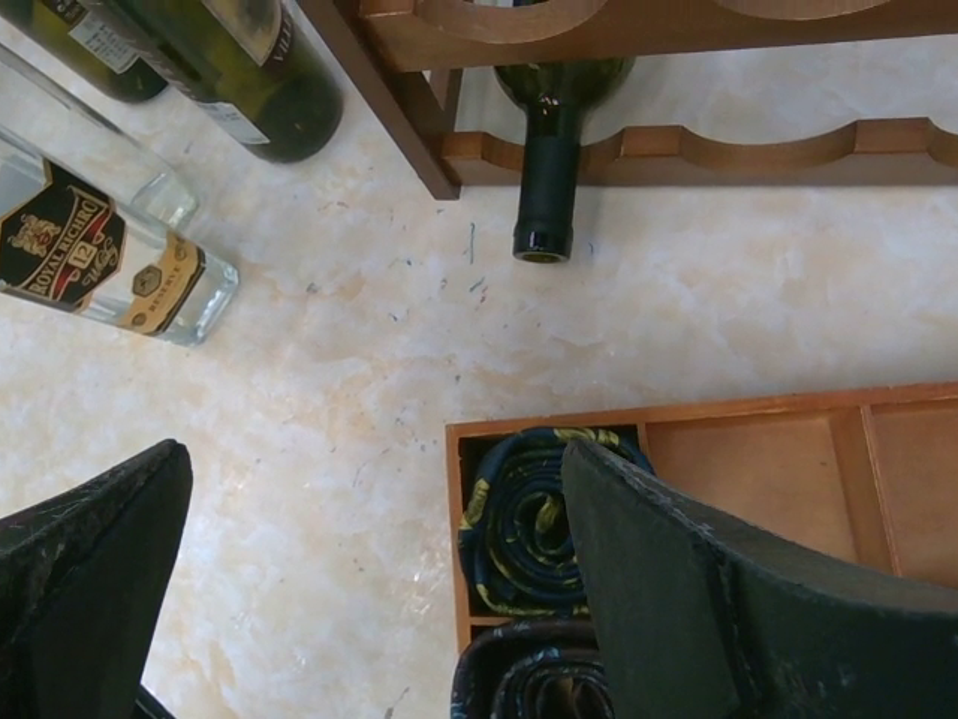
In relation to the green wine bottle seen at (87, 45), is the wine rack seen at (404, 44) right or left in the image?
right
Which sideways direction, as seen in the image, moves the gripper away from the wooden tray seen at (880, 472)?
left
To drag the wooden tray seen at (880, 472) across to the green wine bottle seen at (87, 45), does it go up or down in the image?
up
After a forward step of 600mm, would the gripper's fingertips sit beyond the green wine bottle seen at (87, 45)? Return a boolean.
true
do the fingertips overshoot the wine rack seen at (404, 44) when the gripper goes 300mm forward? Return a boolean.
true
